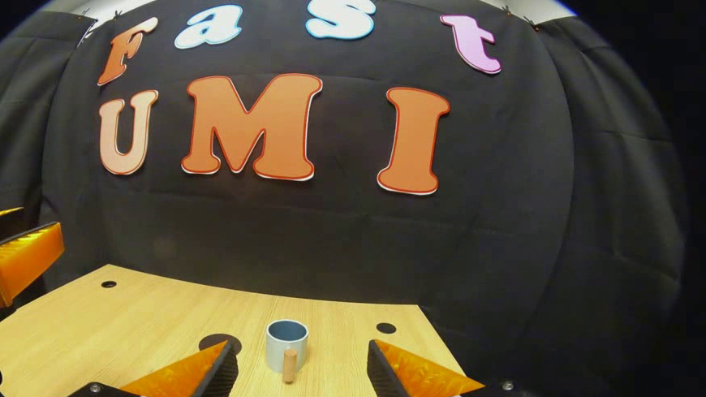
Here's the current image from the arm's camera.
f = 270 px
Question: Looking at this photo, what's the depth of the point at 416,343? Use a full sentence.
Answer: In this image, the depth of the point at 416,343 is roughly 520 mm.

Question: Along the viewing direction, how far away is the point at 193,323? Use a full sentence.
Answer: Measured from the camera, the point at 193,323 is 450 mm away.

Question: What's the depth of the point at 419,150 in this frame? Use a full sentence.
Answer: The point at 419,150 has a depth from the camera of 629 mm.

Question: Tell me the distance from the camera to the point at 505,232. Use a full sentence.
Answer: The distance from the camera to the point at 505,232 is 673 mm.

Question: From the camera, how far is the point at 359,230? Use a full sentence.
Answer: The z-distance from the camera to the point at 359,230 is 664 mm.

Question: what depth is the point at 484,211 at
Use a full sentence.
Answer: The picture puts the point at 484,211 at a depth of 665 mm.

